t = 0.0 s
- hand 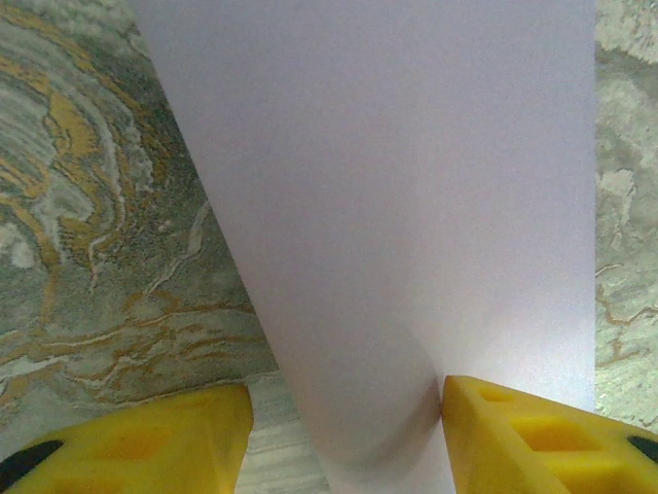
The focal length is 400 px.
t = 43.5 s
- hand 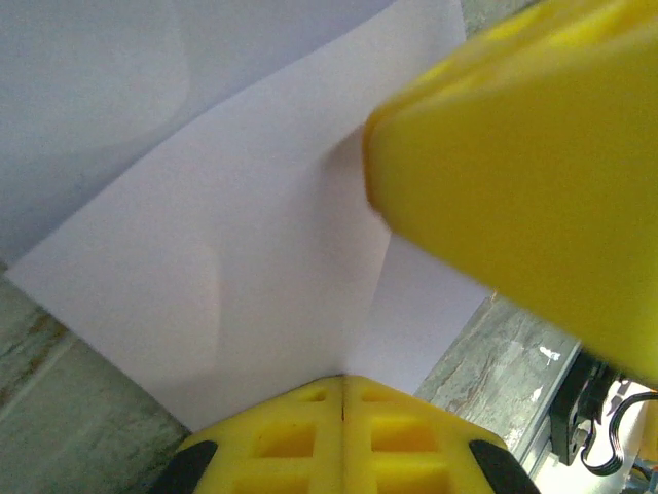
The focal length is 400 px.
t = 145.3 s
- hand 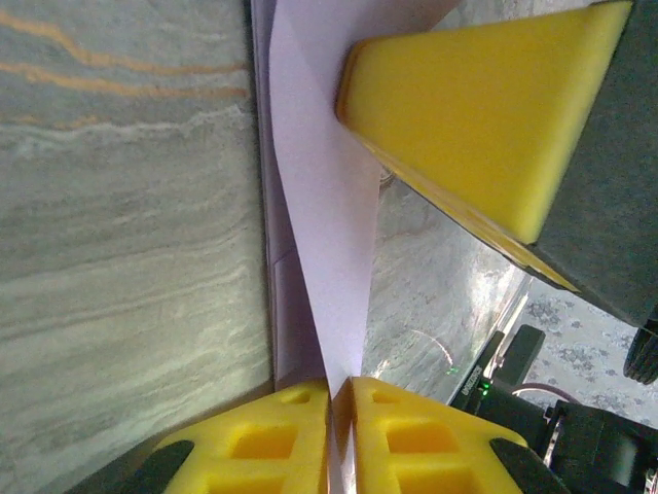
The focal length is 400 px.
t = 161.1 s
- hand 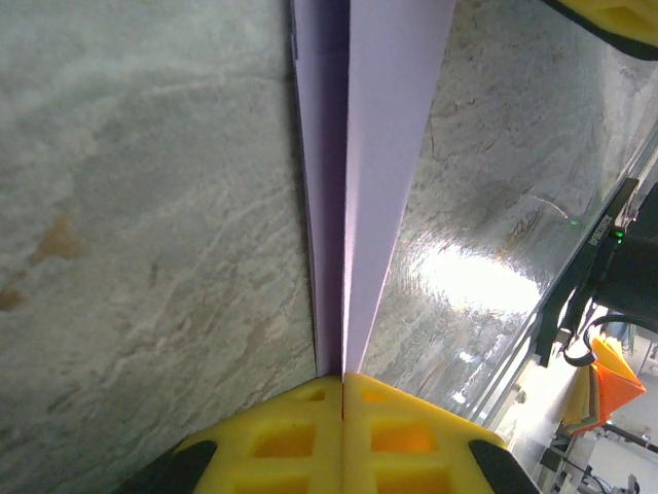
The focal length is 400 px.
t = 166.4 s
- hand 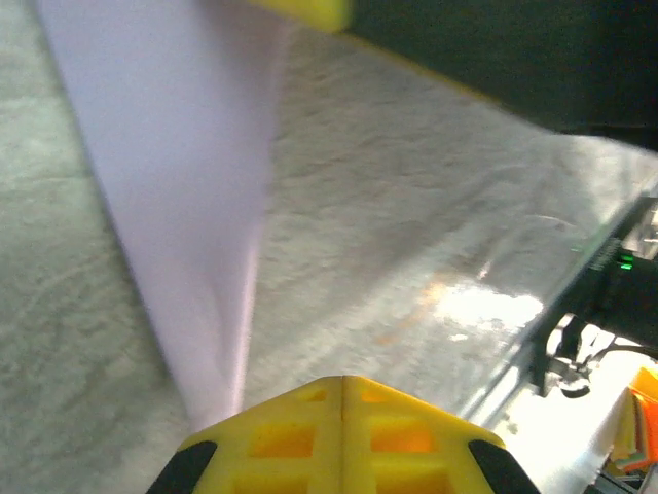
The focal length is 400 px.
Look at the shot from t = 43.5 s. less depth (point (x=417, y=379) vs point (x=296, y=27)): point (x=296, y=27)
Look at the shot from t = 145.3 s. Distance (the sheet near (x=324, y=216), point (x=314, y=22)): 3.5 centimeters
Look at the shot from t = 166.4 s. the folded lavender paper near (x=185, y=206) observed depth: 8.5 centimeters
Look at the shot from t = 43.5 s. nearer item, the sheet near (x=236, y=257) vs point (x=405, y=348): the sheet near (x=236, y=257)
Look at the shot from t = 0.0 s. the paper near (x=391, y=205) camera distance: 8.4 centimeters
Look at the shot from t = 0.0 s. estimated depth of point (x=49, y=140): 6.3 centimeters
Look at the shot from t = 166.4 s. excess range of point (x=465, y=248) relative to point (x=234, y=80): 8.3 centimeters
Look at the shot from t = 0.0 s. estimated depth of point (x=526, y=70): 8.5 centimeters
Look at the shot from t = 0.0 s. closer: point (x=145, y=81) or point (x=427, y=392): point (x=145, y=81)
